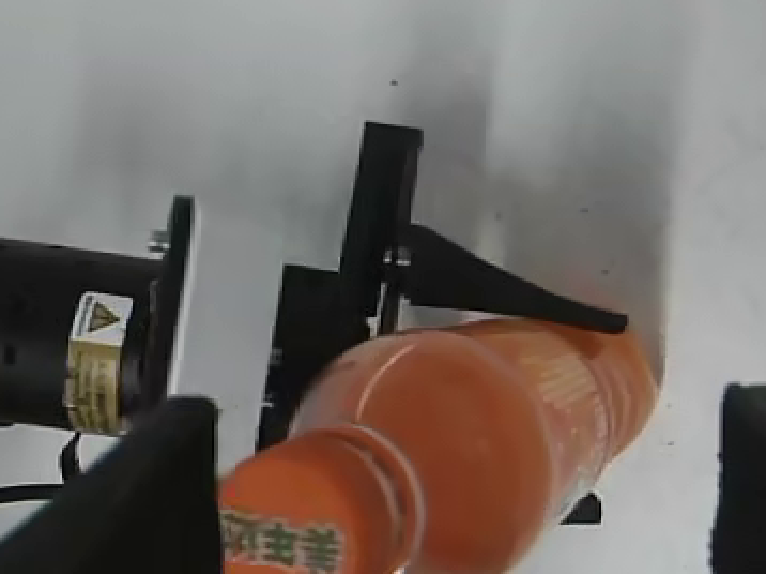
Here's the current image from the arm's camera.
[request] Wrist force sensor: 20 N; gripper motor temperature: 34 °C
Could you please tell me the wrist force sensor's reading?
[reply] 20 N
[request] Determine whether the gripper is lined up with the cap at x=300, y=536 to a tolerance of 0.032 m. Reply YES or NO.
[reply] NO
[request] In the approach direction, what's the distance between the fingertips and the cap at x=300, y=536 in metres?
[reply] 0.034 m
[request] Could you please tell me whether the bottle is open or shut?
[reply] Shut
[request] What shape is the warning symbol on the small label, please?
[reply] The warning symbol is a triangle.
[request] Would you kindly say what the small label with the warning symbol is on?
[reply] It is on the black cylindrical part at the left.
